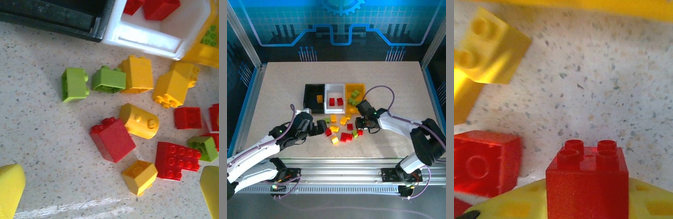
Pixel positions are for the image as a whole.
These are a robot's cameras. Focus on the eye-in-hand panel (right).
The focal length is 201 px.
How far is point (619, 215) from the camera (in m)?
0.072
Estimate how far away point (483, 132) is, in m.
0.119
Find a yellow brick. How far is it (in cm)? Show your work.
Location: (493, 44)
Opposite edges: (473, 80), (507, 23)
Apparent size = √((507 − 473)² + (80 − 23)²) = 66 px
Physical size ≈ 3.1 cm
Depth = focal length × physical size ÷ apparent size = 201 × 3.1 ÷ 66 = 9.4 cm
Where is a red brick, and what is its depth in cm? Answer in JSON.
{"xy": [587, 190], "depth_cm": 7.3}
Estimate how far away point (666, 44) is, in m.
0.107
